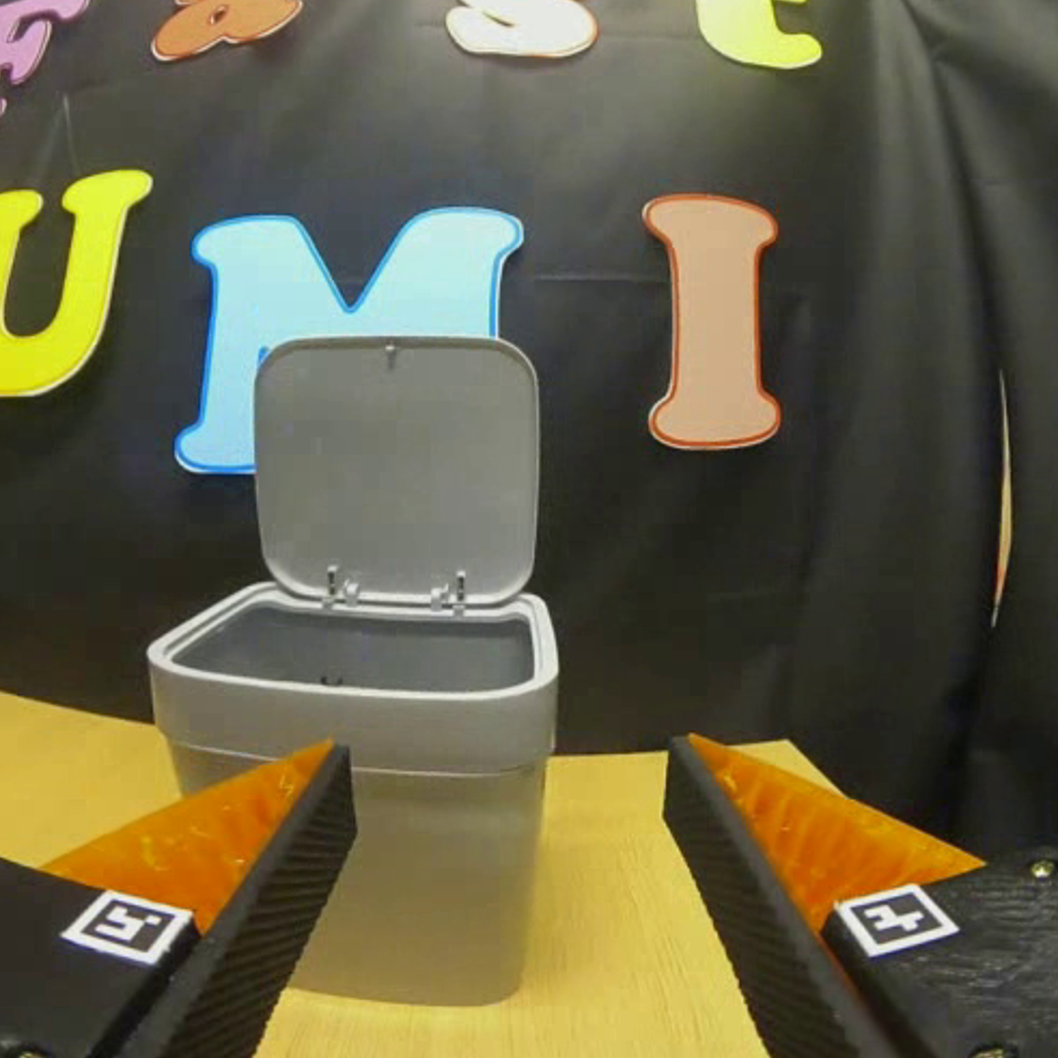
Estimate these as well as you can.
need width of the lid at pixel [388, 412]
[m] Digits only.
0.189
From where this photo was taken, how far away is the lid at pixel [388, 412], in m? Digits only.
0.430
